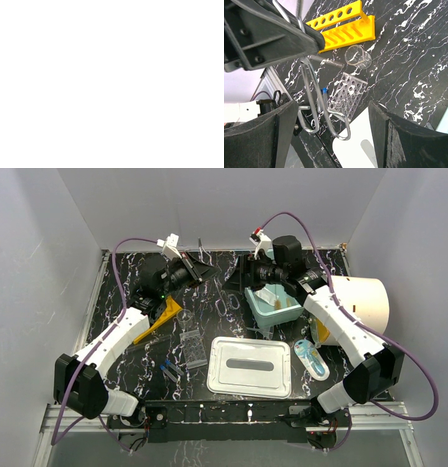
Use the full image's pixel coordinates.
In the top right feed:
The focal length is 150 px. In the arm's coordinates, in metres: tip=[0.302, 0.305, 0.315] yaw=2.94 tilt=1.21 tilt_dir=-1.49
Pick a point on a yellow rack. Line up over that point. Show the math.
Yellow rack: pixel (347, 26)
Spot straight below the gripper: (404, 114)
Offset right in the image ≈ -0.145 m
Offset up in the image ≈ 0.299 m
Image right, in the arm's axes = (cos(yaw), sin(yaw)) = (cos(2.94), sin(2.94)) = (-0.980, 0.200)
Image up, in the arm's axes = (-sin(yaw), cos(yaw)) = (-0.200, -0.980)
Move = offset right · image right + offset up · image up = -0.145 · (-0.980, 0.200) + 0.299 · (-0.200, -0.980) = (0.082, -0.322) m
New position = tip + move = (0.302, 0.305) + (0.082, -0.322) = (0.384, -0.017) m
Length of the move = √(0.082² + (-0.322)²) = 0.332 m
Already lined up (within 0.02 m)? 0.332 ≥ 0.02, so no
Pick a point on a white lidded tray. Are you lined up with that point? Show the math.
White lidded tray: pixel (356, 147)
Spot straight below the gripper: (404, 114)
Offset right in the image ≈ -0.137 m
Offset up in the image ≈ -0.086 m
Image right, in the arm's axes = (cos(yaw), sin(yaw)) = (cos(2.94), sin(2.94)) = (-0.980, 0.200)
Image up, in the arm's axes = (-sin(yaw), cos(yaw)) = (-0.200, -0.980)
Move = offset right · image right + offset up · image up = -0.137 · (-0.980, 0.200) + (-0.086) · (-0.200, -0.980) = (0.151, 0.057) m
New position = tip + move = (0.302, 0.305) + (0.151, 0.057) = (0.453, 0.362) m
Length of the move = √(0.151² + 0.057²) = 0.161 m
Lined up (within 0.02 m)? 0.161 ≥ 0.02, so no
